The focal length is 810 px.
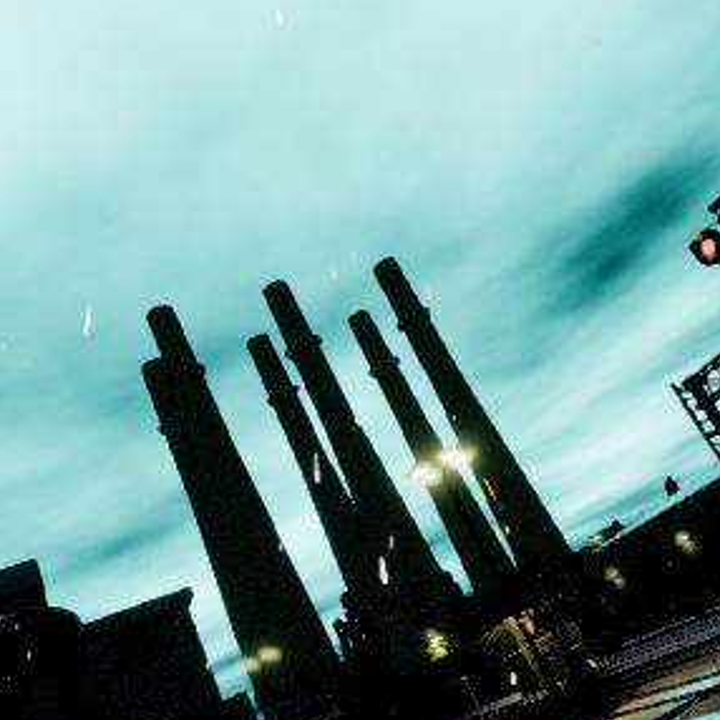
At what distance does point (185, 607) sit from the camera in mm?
51872

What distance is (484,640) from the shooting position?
29.7 metres

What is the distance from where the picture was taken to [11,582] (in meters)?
21.2

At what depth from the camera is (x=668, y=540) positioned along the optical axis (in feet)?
211

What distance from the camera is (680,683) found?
24610mm
